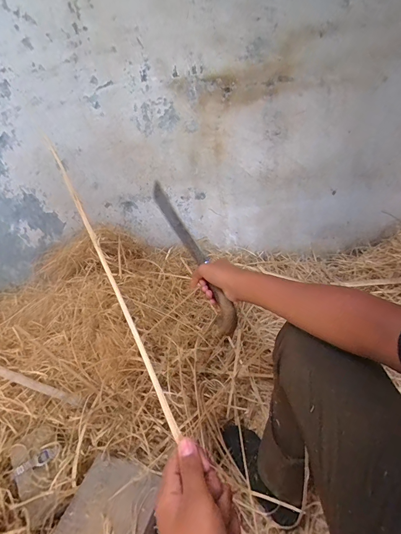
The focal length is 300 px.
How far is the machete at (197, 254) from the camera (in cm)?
62.1
